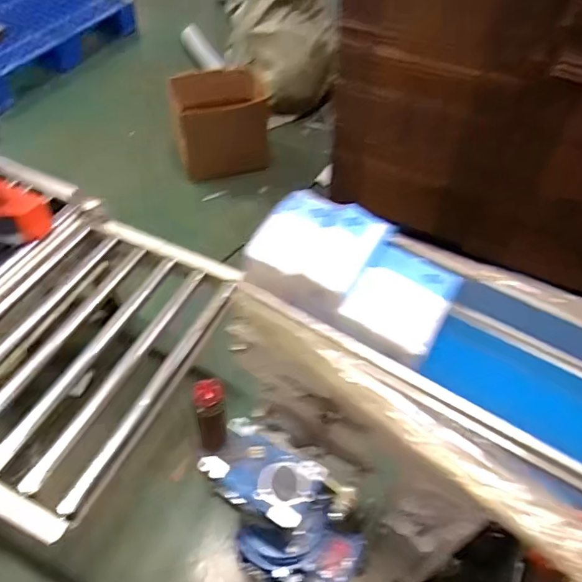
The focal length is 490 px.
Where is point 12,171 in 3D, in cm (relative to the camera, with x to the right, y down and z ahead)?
(-66.5, -28.5, 117.7)

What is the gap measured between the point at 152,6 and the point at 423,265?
2.494 m

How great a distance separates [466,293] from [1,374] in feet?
2.804

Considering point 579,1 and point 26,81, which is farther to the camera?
point 26,81

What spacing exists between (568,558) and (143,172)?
177.5 cm

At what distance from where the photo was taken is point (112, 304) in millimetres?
1022

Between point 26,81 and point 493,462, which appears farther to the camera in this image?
point 26,81

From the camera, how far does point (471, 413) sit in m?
0.450

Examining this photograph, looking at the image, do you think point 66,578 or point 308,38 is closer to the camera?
point 66,578

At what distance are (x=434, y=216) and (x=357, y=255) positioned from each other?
108.0cm

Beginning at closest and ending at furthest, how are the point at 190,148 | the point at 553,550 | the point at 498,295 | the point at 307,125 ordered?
the point at 553,550 < the point at 498,295 < the point at 190,148 < the point at 307,125

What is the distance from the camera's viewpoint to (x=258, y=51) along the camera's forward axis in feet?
6.628

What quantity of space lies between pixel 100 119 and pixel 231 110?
1.153 m

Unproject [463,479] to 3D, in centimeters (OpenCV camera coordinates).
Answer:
(15.3, 16.7, 43.8)

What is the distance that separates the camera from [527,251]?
1.382 meters

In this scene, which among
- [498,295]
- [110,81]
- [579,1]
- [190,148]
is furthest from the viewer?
[110,81]

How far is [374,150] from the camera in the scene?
4.923ft

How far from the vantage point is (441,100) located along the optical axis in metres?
1.298

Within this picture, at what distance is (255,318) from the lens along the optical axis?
521 mm

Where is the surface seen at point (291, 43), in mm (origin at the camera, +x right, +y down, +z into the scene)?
(4, -1007, 2006)

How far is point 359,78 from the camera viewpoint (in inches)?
54.11

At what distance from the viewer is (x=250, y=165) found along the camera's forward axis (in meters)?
1.928

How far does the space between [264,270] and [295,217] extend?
0.256 feet
